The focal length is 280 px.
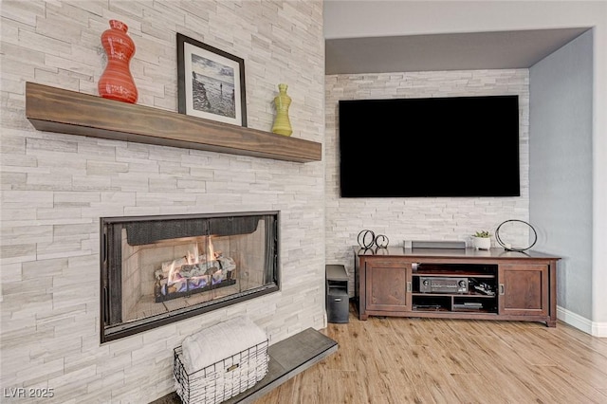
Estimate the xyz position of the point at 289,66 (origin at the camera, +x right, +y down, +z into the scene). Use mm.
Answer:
(-103, -1012, 2127)

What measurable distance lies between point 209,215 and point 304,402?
1159mm

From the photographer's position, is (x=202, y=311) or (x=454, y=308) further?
(x=454, y=308)

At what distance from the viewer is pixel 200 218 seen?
5.44ft

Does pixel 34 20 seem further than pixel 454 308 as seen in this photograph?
No

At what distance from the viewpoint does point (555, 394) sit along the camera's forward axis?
1.60 meters

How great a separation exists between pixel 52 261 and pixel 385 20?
9.24ft

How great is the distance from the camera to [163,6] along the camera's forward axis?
1.50m

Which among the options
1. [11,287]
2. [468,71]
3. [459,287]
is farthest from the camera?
[468,71]

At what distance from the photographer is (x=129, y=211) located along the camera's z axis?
137cm

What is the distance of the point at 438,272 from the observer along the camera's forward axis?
8.46ft

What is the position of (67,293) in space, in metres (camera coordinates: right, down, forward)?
(-1.01, 0.39, 1.21)

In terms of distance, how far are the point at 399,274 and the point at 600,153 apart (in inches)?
73.7

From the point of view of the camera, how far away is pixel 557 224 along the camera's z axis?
104 inches

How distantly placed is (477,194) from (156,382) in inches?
122

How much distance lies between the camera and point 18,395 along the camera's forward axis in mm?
1098

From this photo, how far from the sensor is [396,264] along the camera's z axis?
2555mm

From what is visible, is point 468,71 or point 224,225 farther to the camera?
point 468,71

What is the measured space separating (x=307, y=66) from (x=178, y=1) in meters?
1.00

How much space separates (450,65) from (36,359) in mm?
3741

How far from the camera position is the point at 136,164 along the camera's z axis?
4.56 ft

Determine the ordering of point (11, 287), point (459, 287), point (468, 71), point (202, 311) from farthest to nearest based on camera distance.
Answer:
point (468, 71), point (459, 287), point (202, 311), point (11, 287)

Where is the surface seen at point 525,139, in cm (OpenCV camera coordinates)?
(234, -65, 299)
